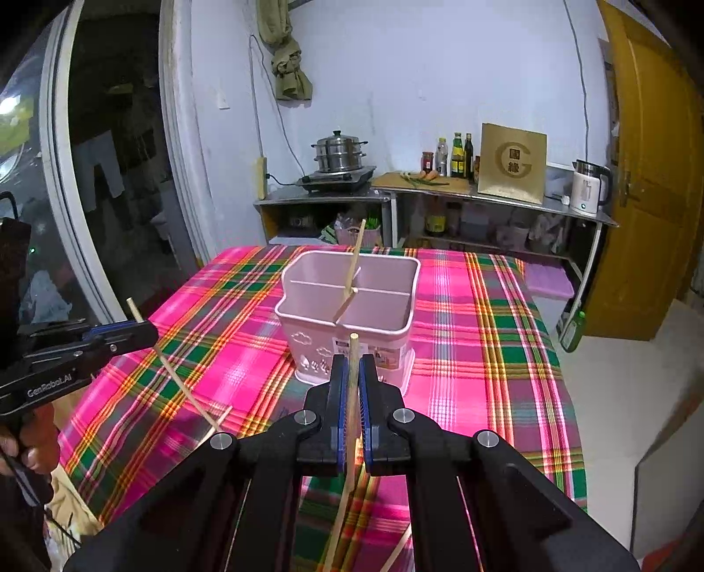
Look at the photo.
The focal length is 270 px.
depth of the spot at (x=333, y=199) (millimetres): 1186
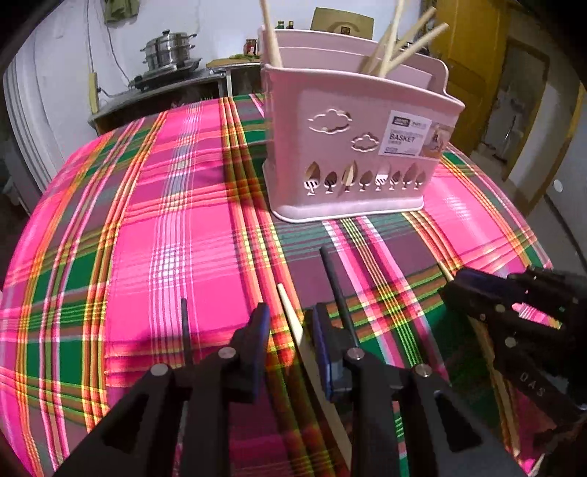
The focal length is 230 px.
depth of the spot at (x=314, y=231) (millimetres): 164
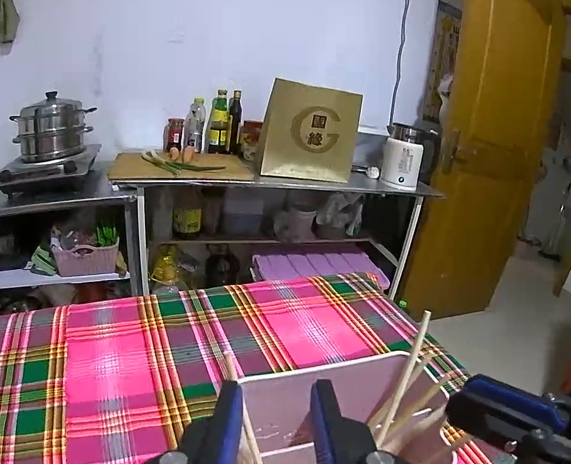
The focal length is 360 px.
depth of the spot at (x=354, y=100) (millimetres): 1102
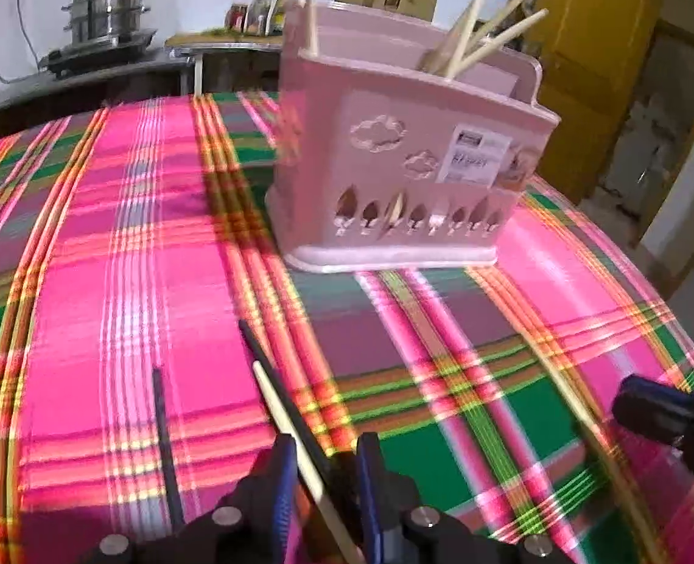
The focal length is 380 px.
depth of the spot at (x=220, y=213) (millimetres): 229
